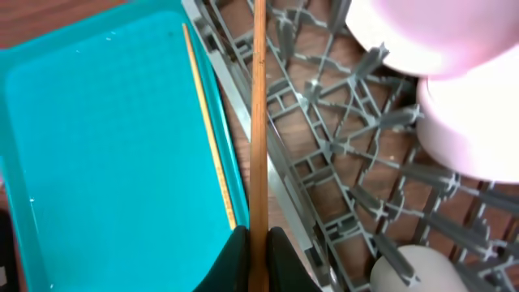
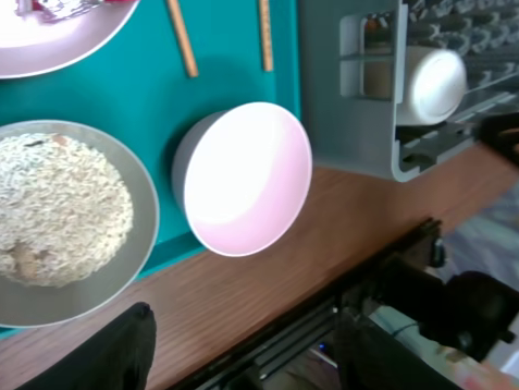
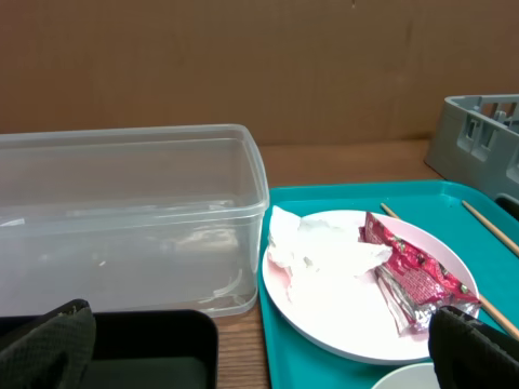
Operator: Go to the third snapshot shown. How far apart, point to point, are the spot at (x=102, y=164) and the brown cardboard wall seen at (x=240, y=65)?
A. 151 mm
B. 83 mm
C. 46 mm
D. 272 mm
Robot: D
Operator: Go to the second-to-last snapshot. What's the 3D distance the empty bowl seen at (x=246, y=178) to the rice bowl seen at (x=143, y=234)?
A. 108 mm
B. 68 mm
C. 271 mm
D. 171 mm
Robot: A
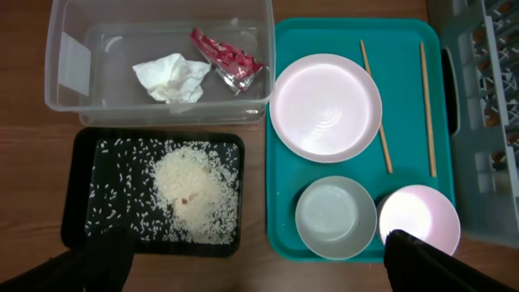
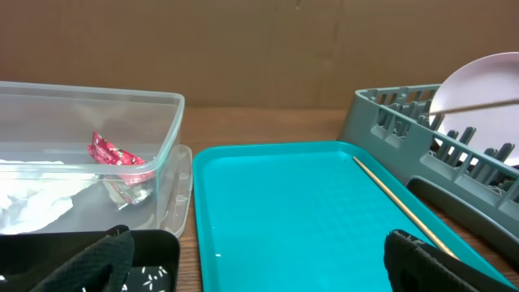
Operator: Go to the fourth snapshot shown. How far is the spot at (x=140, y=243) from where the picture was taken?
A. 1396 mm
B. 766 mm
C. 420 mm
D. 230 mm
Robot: C
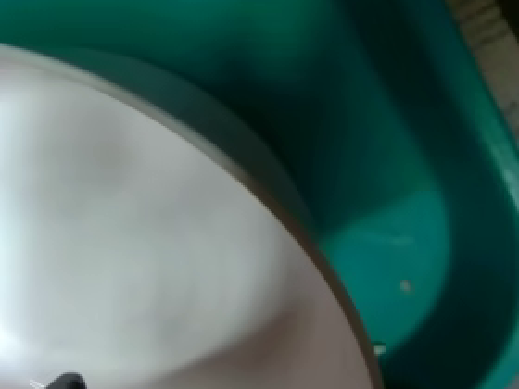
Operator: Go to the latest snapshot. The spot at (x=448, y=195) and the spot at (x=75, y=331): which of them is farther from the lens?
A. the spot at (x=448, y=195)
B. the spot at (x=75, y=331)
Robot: B
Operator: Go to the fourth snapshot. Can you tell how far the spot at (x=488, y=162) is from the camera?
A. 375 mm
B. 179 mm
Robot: A
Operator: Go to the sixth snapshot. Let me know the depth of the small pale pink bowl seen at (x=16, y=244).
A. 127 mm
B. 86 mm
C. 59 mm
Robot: A
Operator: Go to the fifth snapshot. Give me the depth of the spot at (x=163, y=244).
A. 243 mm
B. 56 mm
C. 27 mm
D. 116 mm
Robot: A
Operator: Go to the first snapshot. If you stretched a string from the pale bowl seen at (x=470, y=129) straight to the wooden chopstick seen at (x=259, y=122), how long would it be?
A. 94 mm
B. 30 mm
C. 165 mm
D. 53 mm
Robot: C
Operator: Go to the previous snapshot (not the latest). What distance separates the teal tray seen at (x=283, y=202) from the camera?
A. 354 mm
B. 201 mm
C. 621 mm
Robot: A
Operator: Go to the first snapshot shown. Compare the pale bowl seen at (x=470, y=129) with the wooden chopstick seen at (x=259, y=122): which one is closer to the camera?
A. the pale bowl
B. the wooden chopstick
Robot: B
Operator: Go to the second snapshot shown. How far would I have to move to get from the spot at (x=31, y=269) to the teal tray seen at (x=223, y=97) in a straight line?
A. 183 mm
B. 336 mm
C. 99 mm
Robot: A
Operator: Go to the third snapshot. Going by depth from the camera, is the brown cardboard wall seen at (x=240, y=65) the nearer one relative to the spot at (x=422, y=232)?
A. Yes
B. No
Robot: B
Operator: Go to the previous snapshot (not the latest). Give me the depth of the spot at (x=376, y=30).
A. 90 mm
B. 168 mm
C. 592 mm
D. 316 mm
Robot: C
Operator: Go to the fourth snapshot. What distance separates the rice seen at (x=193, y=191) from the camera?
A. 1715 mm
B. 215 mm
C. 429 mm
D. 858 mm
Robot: C
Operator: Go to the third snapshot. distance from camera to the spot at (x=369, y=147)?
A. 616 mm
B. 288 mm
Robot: A
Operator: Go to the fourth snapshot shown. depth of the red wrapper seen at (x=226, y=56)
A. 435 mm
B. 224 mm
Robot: A
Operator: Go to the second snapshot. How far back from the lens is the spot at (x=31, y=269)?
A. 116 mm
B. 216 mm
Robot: B
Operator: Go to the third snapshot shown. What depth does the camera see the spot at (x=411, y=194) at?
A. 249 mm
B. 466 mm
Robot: B
